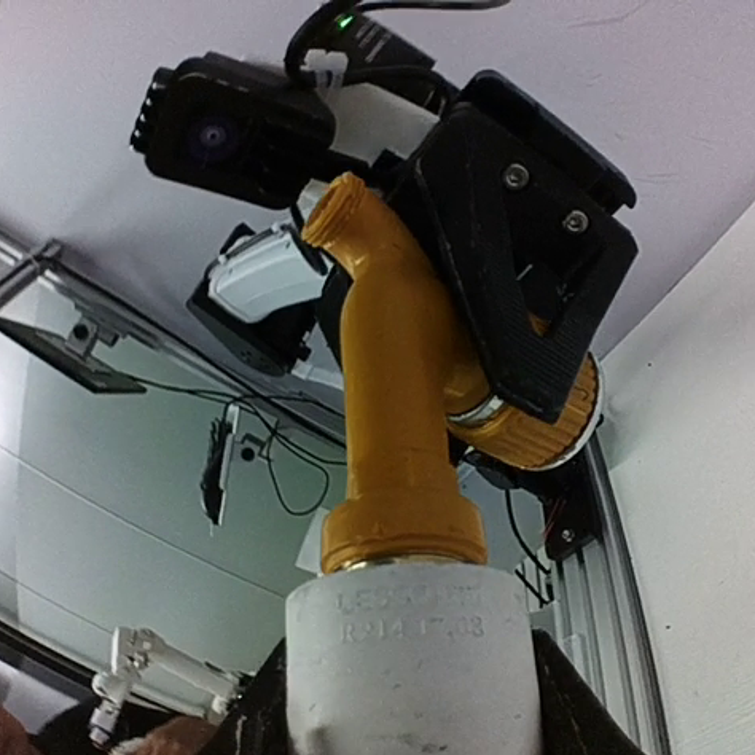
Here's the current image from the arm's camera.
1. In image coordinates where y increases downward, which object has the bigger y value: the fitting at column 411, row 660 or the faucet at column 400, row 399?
The fitting.
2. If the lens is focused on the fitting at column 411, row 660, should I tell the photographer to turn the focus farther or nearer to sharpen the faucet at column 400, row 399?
Farther.
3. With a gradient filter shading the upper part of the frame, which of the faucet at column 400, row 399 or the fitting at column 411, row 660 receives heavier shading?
The faucet.
